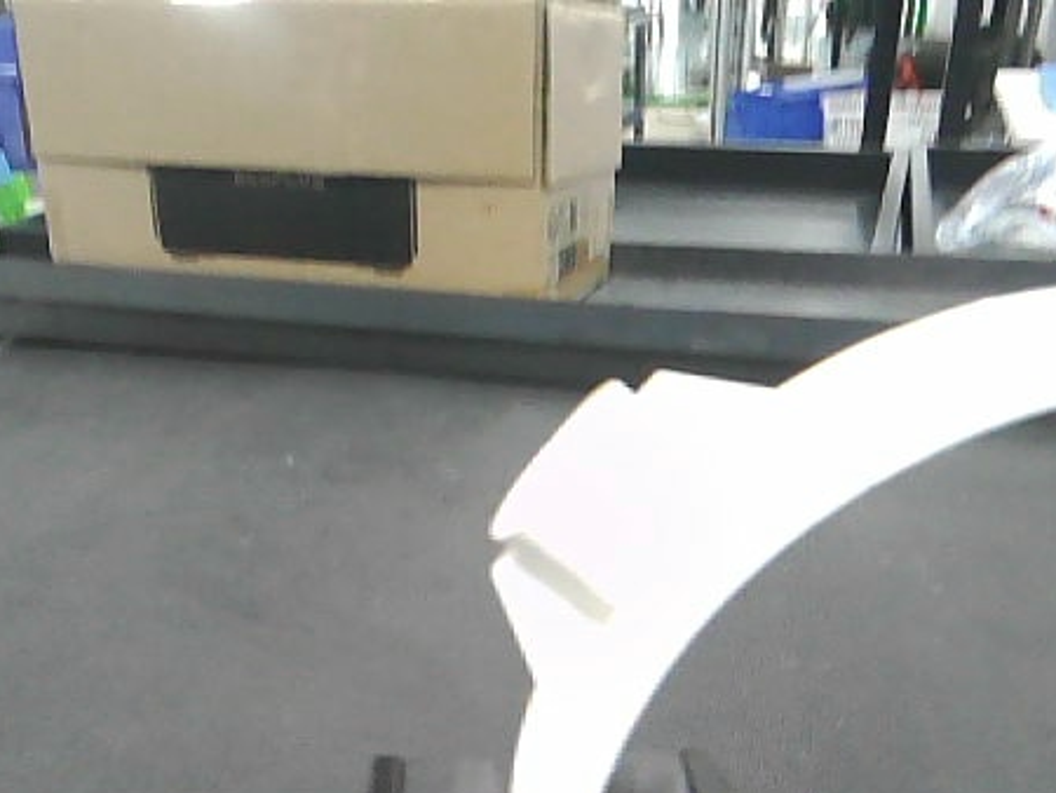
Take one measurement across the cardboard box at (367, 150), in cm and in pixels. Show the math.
Actual size ≈ 50.5 cm
Edges: (36, 150), (620, 150)
Size in pixels = 620 − 36 = 584 px
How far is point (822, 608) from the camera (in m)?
0.675
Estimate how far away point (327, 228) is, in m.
0.961
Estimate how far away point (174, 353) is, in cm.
103.8
